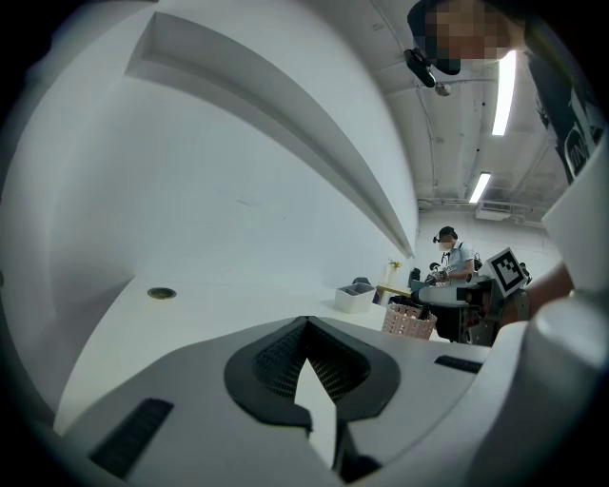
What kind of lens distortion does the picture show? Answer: Wide-angle fisheye distortion
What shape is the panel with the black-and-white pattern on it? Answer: Square
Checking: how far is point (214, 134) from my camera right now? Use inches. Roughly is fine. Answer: 14 inches.
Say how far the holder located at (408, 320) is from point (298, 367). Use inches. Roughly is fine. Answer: 7 inches.
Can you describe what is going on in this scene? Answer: A gripper with black fingers is in the foreground, in front of a white surface and a plain white wall. Some containers sit off to the right, and a person wearing headgear is working in the background. Part of another person is visible at the top right, in a room with ceiling strip lights.
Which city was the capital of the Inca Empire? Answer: Cusco
